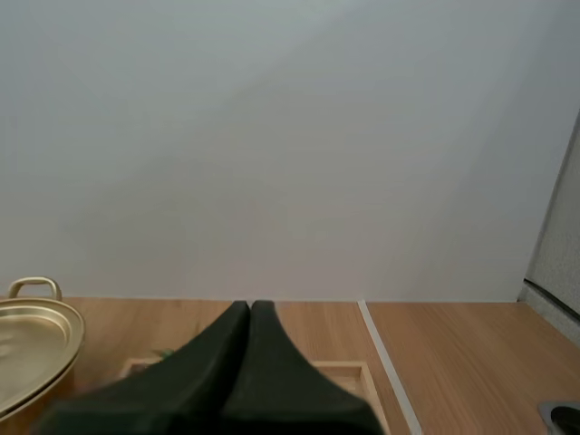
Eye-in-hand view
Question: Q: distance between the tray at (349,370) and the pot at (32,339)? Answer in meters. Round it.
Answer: 0.31 meters.

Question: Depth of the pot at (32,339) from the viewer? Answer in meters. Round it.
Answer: 0.32 meters.

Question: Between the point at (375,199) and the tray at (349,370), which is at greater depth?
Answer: The point at (375,199).

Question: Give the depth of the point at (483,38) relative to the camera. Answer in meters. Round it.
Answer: 0.42 meters.

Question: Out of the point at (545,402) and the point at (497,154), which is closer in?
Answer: The point at (545,402).

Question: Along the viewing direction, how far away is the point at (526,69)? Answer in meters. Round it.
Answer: 0.44 meters.

